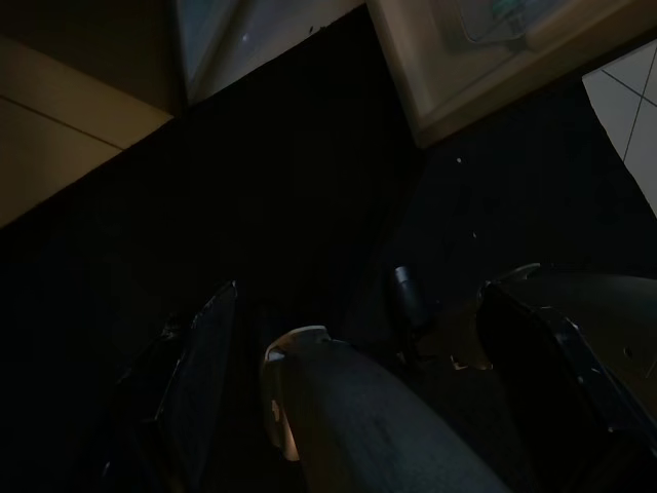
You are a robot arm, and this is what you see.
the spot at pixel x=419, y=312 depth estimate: 0.634 metres
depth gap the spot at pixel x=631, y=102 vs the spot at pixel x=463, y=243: 0.159 metres
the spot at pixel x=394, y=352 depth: 0.706 metres
